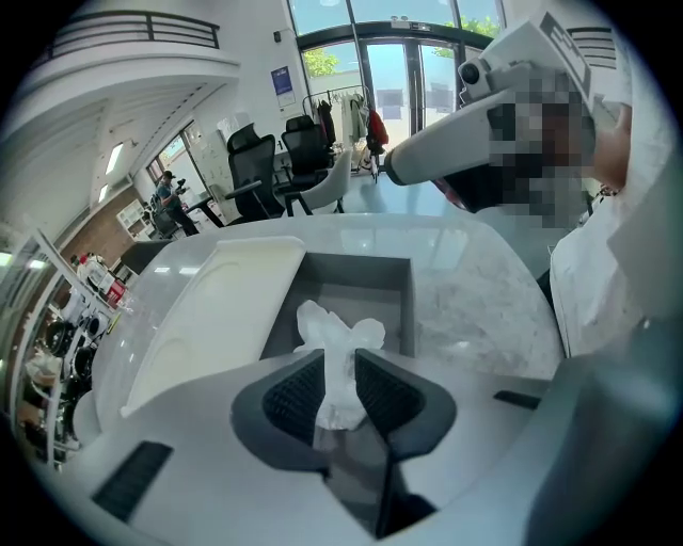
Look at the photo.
**Question:** how far away is the surface at [207, 277] from the camera in this shot
Measure in inches. Round it.
**Answer:** around 6 inches

**Question:** The open grey box at pixel [359, 287] is how far from the camera? Measure in inches. Round it.
**Answer:** around 8 inches

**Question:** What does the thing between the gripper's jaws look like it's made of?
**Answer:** It looks like crumpled white tissue or thin paper.

**Question:** Range to the surface at [411, 204]? Measure in inches. Round it.
**Answer:** around 75 inches

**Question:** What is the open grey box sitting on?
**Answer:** It's sitting on the pale, glossy table.

**Question:** What depth does the camera see the surface at [360, 303] at? Measure in inches. Round it.
**Answer:** around 7 inches

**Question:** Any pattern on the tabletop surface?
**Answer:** Yes, it has a light grey-and-white marbled look.

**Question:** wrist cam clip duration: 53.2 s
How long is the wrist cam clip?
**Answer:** The clip is 53.2 s long.

